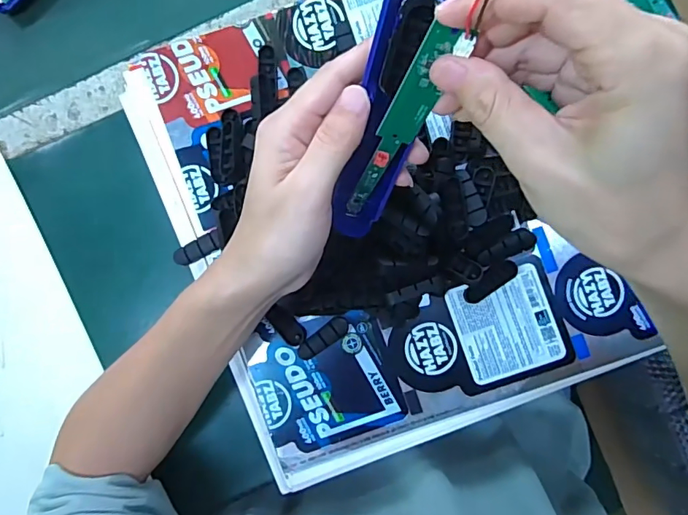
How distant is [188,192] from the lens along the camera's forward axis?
41.0 centimetres

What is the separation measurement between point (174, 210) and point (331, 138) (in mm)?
220

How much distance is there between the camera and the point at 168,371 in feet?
0.991

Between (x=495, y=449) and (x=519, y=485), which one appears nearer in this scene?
(x=519, y=485)

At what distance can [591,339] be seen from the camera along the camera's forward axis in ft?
1.326

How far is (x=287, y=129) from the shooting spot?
0.808 ft

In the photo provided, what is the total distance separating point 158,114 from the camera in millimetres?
407

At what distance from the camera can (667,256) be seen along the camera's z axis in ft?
0.652

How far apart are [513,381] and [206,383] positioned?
24.7 cm

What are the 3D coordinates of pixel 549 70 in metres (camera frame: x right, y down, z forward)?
(0.089, -0.081, 0.215)

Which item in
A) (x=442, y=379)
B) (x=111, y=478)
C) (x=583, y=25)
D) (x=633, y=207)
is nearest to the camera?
(x=583, y=25)

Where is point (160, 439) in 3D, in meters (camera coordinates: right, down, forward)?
(-0.130, 0.130, 0.335)

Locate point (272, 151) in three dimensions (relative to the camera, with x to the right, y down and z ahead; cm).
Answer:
(-3.6, -5.3, 24.6)

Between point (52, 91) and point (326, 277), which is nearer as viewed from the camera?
point (326, 277)

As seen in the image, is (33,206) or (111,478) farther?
(33,206)

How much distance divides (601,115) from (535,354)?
0.878ft

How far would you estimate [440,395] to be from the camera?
1.321ft

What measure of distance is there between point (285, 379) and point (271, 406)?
0.084 feet

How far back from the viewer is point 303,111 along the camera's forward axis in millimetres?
247

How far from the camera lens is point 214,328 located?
284mm

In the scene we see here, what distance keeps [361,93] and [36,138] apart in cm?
33.0

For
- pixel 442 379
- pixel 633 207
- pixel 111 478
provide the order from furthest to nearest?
pixel 442 379 > pixel 111 478 > pixel 633 207

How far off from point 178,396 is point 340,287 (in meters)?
0.143
